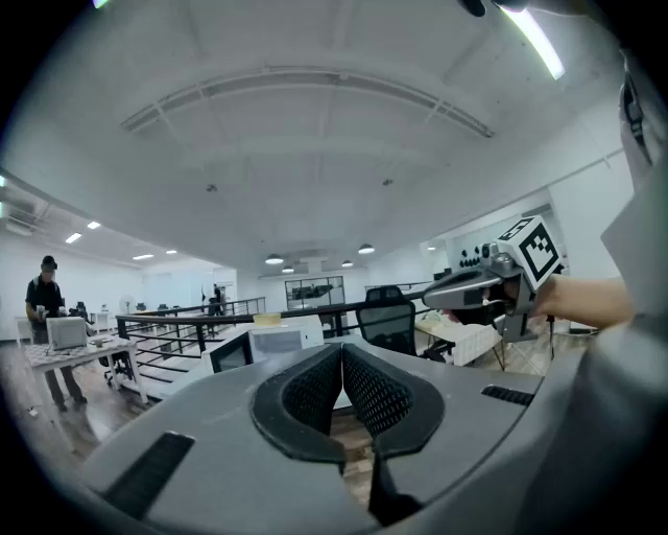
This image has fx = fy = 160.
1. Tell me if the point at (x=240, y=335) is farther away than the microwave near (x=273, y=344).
no
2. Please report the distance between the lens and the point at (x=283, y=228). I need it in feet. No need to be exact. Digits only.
14
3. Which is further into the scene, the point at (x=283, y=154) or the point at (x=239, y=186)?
point at (x=239, y=186)
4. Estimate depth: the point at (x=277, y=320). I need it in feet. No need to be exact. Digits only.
3
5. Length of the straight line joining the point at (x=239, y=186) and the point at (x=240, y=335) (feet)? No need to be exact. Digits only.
10
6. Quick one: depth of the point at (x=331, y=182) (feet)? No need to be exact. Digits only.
10
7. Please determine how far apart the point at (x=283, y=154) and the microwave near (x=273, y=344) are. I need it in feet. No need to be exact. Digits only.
9
